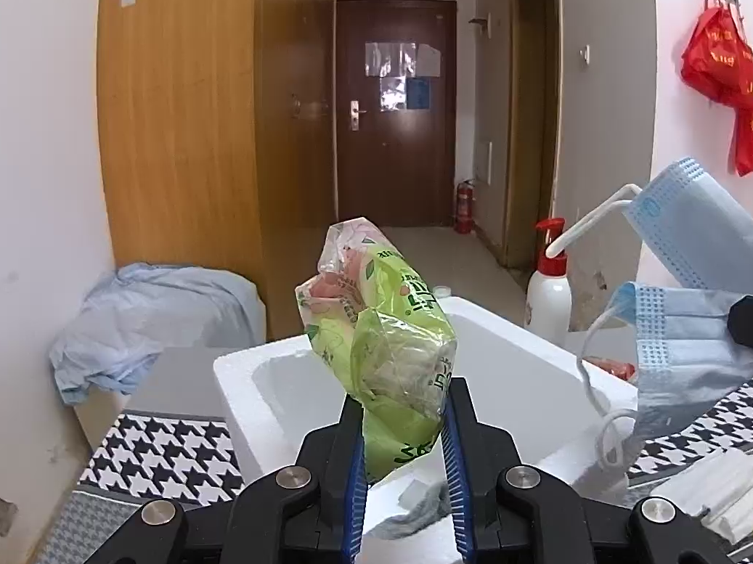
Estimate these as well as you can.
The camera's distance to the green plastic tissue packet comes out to 11.0 cm.
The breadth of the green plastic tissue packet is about 3.4 cm.
